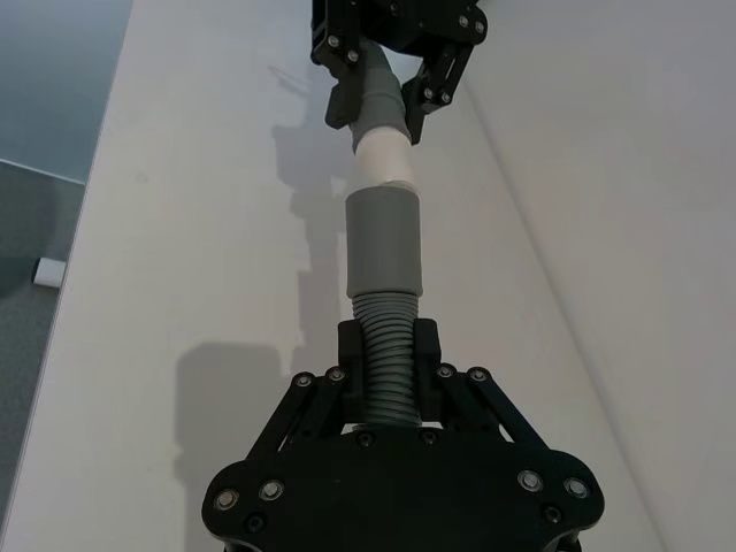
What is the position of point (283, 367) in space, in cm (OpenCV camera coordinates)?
(-4.8, 5.1, 25.3)

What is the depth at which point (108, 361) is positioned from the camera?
8.03 inches

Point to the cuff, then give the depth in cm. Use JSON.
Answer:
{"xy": [382, 242], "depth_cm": 17.6}

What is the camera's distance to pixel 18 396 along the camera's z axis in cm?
76.6

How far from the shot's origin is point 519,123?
2.017 feet

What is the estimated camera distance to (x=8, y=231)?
2.954 feet

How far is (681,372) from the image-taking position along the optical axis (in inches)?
16.15

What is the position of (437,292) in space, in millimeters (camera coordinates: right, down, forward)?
(58, 15, 391)

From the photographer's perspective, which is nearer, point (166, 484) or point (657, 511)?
point (166, 484)

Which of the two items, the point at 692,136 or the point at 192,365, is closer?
the point at 192,365

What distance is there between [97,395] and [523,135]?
578 millimetres

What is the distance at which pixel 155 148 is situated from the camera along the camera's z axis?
287 mm

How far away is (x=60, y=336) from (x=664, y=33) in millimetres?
586

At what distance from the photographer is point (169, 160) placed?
289mm

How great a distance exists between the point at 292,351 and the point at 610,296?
0.37 metres

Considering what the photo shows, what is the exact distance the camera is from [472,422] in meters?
0.14

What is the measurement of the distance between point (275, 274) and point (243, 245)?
27 mm

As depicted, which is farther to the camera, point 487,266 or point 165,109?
point 487,266
